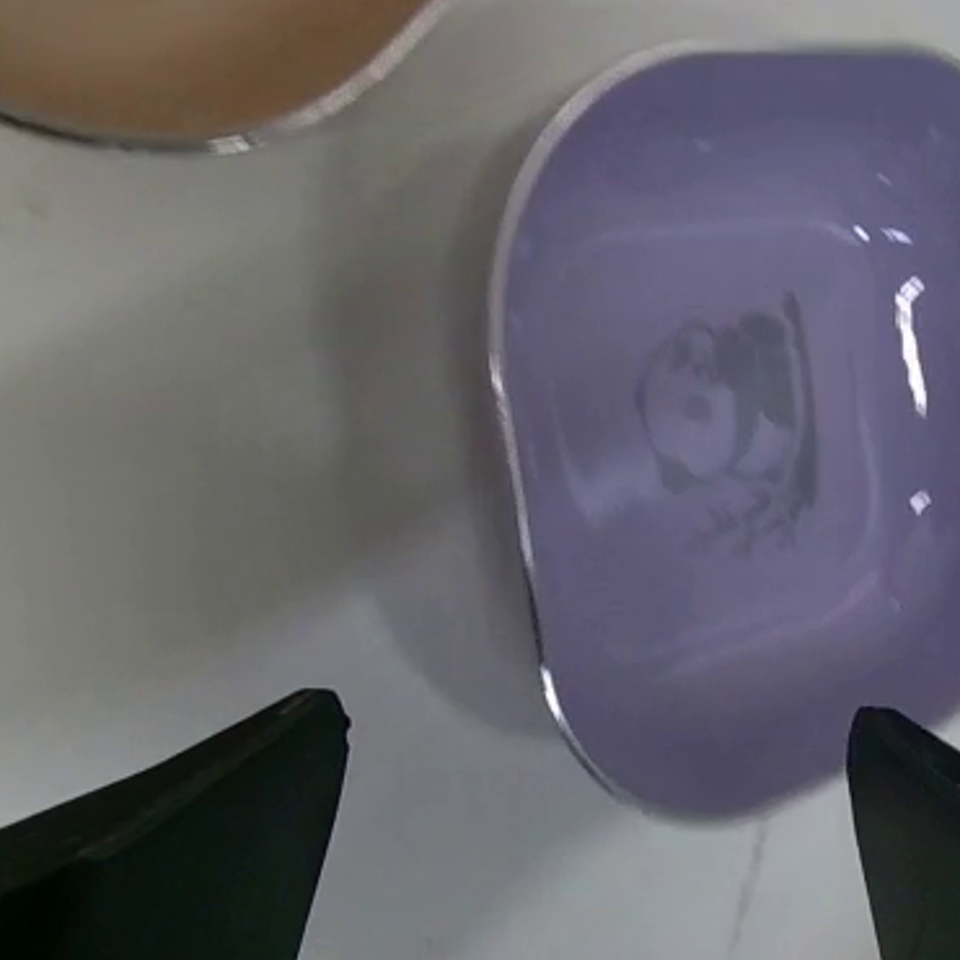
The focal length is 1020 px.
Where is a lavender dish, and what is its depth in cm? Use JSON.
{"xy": [774, 599], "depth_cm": 24.6}
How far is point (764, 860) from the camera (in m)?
0.26
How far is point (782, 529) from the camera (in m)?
0.24
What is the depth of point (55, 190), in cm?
14.9
